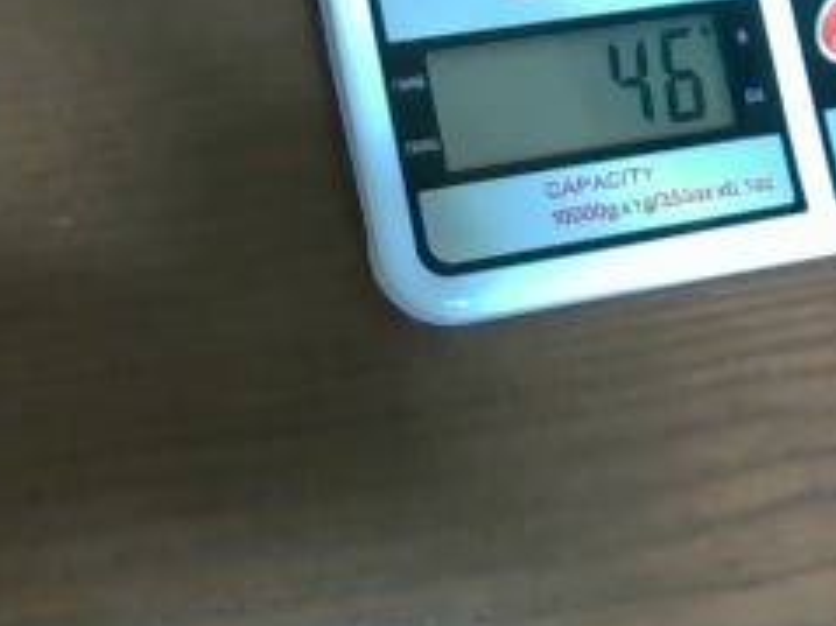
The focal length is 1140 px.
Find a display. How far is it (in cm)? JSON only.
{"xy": [592, 89], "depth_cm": 18.8}
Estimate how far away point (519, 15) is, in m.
0.187
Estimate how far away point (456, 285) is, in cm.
18.2
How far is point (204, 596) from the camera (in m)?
0.179
